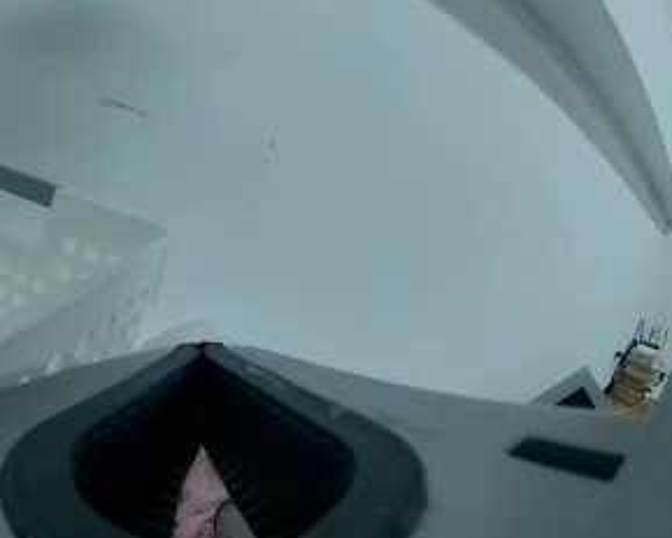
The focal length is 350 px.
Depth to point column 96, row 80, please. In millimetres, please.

~245 mm.

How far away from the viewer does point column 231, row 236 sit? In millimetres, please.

~397 mm.

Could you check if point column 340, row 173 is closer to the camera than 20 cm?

Nope.

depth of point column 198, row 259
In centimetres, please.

~38.2 cm.

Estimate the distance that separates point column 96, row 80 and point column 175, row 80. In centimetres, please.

~8.3 cm.

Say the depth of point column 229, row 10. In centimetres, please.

~29.9 cm.

